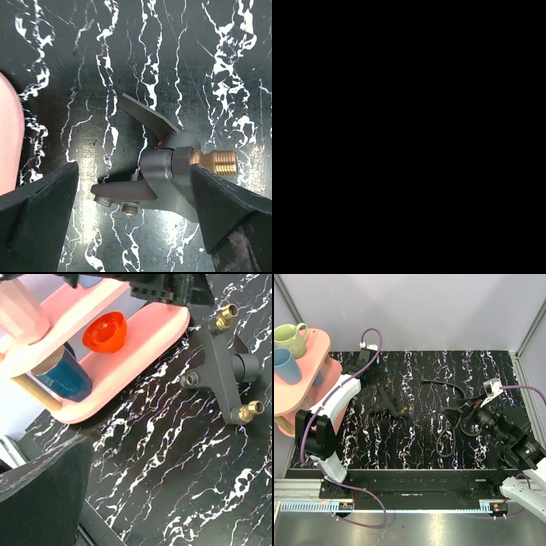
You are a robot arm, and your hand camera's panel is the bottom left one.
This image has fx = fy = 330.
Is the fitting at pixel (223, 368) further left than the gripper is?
no
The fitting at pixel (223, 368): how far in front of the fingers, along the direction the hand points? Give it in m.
0.29 meters
